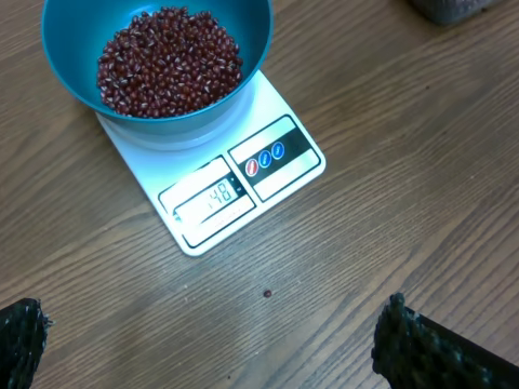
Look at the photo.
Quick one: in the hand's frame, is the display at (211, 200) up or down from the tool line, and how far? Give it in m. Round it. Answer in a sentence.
The gripper's vertical error to the display at (211, 200), expressed in its own frame, is 0.07 m down.
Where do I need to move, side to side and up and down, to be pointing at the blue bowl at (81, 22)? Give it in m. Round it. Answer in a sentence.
The move is 0.11 m left and 0.07 m up.
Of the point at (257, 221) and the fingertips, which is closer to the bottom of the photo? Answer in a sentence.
The fingertips are nearer the bottom of the photo than the point at (257, 221).
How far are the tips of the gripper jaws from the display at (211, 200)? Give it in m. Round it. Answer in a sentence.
It measures 0.21 m.
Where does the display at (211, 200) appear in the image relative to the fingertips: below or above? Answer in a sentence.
The display at (211, 200) appears above the fingertips in the image.
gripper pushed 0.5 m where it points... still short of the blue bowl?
No.
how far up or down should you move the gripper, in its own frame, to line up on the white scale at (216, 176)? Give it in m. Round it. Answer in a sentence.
For the arm to point straight at the white scale at (216, 176), its up/down shift in the tool frame is 0.05 m down.
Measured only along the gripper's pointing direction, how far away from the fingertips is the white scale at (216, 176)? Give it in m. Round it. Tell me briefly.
Still 0.21 m.
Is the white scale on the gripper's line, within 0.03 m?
No.
